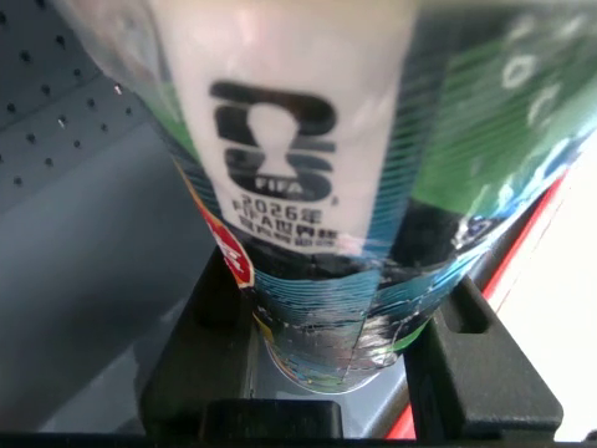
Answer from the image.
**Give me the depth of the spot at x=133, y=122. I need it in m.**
0.344 metres, roughly.

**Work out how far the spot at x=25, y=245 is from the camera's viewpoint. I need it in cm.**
The spot at x=25, y=245 sits about 27.7 centimetres away.

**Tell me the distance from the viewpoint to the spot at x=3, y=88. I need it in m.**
Its depth is about 0.253 metres.

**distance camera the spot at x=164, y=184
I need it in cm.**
It's roughly 31.5 centimetres from the lens.

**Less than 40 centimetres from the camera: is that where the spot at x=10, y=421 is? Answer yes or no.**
Yes

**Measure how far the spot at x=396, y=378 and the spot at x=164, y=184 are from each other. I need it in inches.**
It's about 8.5 inches.

